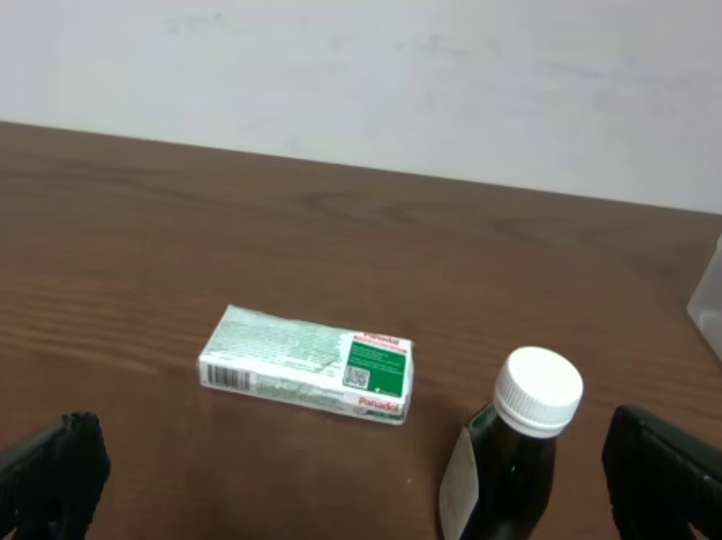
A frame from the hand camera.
> quick q: the green-and-white box located at (297, 362) or the white cap located at (539, 388), which is smaller in real life? Return JSON.
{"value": "white cap"}
> For the white cap located at (539, 388) to end up at the green-and-white box located at (297, 362), does it shift right or left? Return JSON.
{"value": "left"}
> Moving the green-and-white box located at (297, 362) so it sits at the white cap located at (539, 388): farther from the camera, or closer to the camera? Return JSON.
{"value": "closer"}
